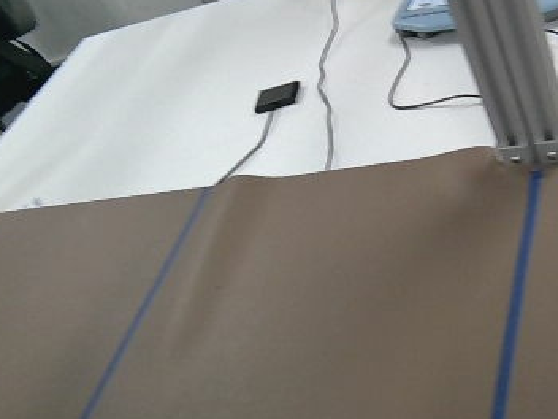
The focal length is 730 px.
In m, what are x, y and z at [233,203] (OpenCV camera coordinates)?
(-0.043, -0.005, 0.725)

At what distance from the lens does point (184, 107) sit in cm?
108.0

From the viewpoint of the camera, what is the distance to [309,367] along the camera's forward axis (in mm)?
566

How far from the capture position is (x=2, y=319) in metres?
0.77

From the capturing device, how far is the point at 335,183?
682 millimetres

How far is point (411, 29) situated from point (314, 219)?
39.8cm

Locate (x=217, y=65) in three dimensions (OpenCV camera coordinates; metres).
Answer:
(-0.091, -0.216, 1.116)

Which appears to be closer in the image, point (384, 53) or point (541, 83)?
point (541, 83)

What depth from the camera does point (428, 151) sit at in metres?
0.79

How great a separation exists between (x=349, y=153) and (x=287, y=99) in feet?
0.51

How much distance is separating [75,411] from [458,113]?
0.51 m

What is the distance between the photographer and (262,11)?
45.89 inches

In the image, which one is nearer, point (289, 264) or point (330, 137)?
point (289, 264)

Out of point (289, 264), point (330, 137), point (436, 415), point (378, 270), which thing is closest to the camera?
point (436, 415)

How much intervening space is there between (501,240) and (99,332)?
374 mm

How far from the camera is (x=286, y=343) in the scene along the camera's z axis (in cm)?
59.1

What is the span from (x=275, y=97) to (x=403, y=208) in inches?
16.03

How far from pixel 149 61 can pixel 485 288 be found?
82.5 cm

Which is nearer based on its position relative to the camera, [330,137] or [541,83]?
[541,83]

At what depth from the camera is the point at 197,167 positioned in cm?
97.4

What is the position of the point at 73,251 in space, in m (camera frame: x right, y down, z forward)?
(-0.212, 0.044, 0.788)

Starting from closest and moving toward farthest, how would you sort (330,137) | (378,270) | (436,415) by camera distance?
(436,415)
(378,270)
(330,137)

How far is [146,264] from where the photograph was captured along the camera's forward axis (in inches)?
28.53
